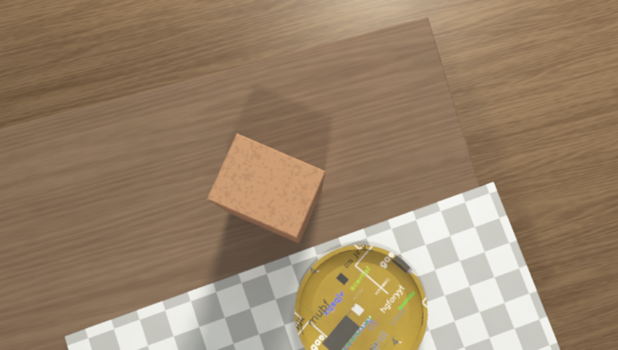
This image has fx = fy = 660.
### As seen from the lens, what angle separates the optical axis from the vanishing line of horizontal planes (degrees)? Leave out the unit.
82

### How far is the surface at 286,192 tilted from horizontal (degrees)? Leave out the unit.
0

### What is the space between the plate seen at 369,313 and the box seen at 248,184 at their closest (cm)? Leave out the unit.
2.6

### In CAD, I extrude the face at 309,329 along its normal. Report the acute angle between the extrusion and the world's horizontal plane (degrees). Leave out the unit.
64

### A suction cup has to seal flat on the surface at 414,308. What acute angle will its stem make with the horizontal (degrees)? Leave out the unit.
65

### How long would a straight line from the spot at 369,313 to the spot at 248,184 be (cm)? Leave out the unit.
21.6

